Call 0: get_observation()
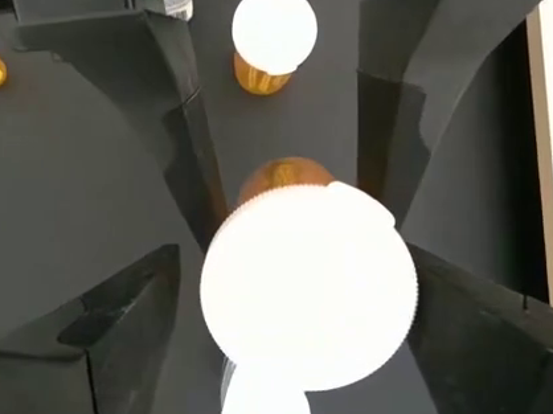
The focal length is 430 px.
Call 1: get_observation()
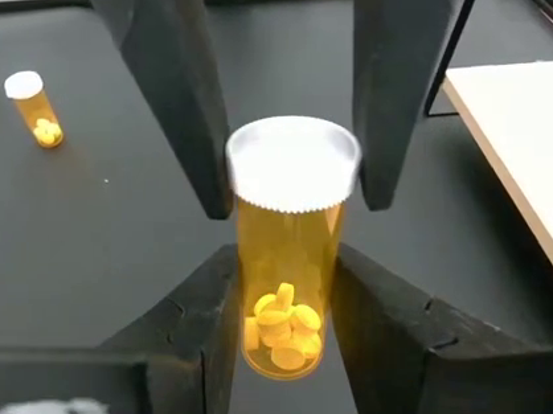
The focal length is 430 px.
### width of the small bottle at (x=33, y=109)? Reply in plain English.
The small bottle at (x=33, y=109): about 0.025 metres.

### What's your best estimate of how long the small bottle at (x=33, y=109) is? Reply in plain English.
Probably 0.065 metres.

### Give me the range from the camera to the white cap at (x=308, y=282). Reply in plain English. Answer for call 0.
About 0.090 metres.

